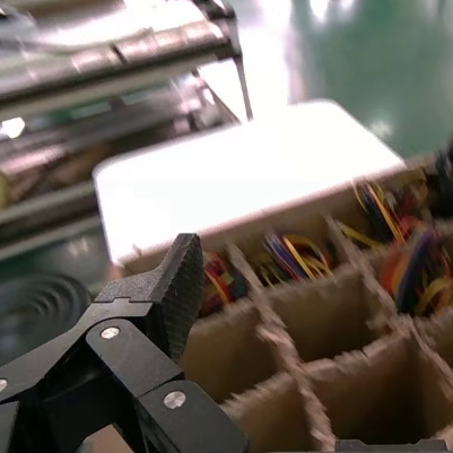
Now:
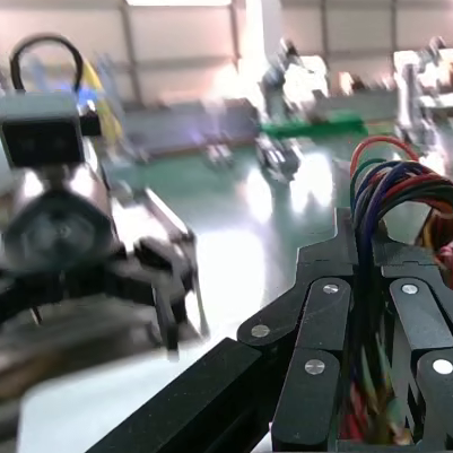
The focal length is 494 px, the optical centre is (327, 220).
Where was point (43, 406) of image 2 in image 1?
[114, 172]
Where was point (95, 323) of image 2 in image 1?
[137, 117]
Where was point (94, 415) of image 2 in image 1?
[168, 182]
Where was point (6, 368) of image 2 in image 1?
[61, 158]
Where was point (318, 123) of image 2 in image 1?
out of view
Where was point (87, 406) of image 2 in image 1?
[159, 175]
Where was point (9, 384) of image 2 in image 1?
[68, 171]
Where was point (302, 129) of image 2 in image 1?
out of view
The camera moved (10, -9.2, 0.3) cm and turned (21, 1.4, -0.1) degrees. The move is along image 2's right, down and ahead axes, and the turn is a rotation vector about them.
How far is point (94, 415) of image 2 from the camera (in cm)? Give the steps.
In image 1: (168, 182)
Lens distortion: small
Without the rotation = (168, 182) rotated by (-21, -1.4, 0.1) degrees = (148, 367)
Shift in x = 148 - 94 = 54 px
Pixels from centre = 148 - 327 = -179 px
Depth = (focal length × move right - pixels from centre × move ahead) / shift = (494 × 10 - (-179) × 0.3) / 54 = (4940 - (-53.7)) / 54 = 4993.7 / 54 = 92.5 cm
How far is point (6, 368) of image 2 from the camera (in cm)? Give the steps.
In image 1: (61, 158)
Lens distortion: small
Without the rotation = (61, 158) rotated by (-21, -1.4, 0.1) degrees = (39, 342)
Shift in x = 39 - 6 = 33 px
Pixels from centre = 39 - 327 = -288 px
Depth = (focal length × move right - pixels from centre × move ahead) / shift = (494 × 10 - (-288) × 0.3) / 33 = (4940 - (-86.4)) / 33 = 5026.4 / 33 = 152.3 cm
